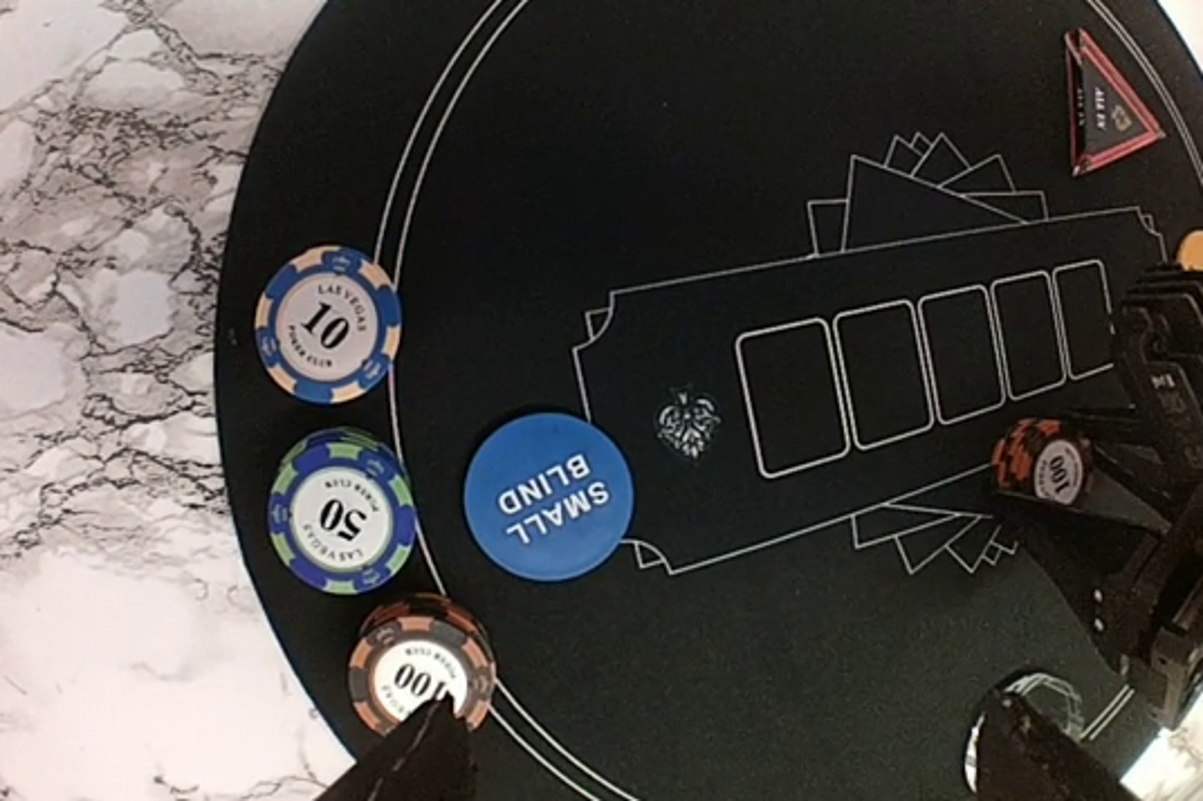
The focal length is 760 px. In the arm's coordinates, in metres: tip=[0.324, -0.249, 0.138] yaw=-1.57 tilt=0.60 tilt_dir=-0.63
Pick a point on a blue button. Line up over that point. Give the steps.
Blue button: at (548, 481)
Going straight down, the gripper lands at: (561, 554)
Error right in the picture ≈ -0.003 m
Error up in the picture ≈ 0.021 m
Picture right, in the arm's axes = (cos(yaw), sin(yaw)) = (cos(-1.57), sin(-1.57)) = (0.001, -1.000)
Picture up, in the arm's axes = (-sin(yaw), cos(yaw)) = (1.000, 0.001)
Move = error right × picture right + error up × picture up = -0.003 × (0.001, -1.000) + 0.021 × (1.000, 0.001) = (0.021, 0.003) m
Target = tip + move = (0.324, -0.249) + (0.021, 0.003) = (0.345, -0.246) m
Distance to move = √(0.021² + 0.003²) = 0.021 m
Lined up before the move (within 0.02 m)? 0.021 ≥ 0.02, so no
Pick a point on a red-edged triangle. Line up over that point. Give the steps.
Red-edged triangle: at (1116, 126)
Going straight down, the gripper lands at: (561, 554)
Error right in the picture ≈ 0.241 m
Error up in the picture ≈ 0.159 m
Picture right, in the arm's axes = (cos(yaw), sin(yaw)) = (cos(-1.57), sin(-1.57)) = (0.001, -1.000)
Picture up, in the arm's axes = (-sin(yaw), cos(yaw)) = (1.000, 0.001)
Move = error right × picture right + error up × picture up = 0.241 × (0.001, -1.000) + 0.159 × (1.000, 0.001) = (0.159, -0.241) m
Target = tip + move = (0.324, -0.249) + (0.159, -0.241) = (0.483, -0.490) m
Distance to move = √(0.159² + (-0.241)²) = 0.289 m
Lined up before the move (within 0.02 m)? 0.289 ≥ 0.02, so no
